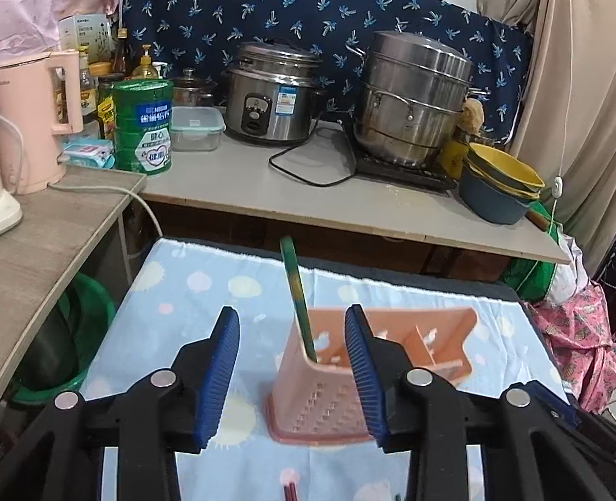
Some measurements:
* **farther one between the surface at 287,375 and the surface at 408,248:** surface at 408,248
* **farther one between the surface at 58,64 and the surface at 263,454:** surface at 58,64
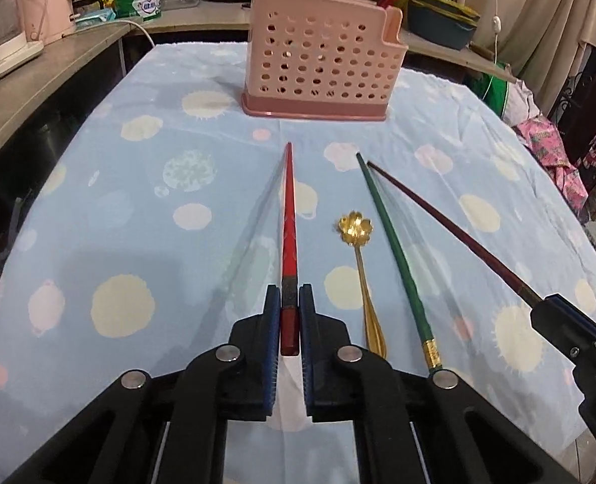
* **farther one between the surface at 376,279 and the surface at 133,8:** surface at 133,8
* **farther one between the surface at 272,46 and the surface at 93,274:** surface at 272,46
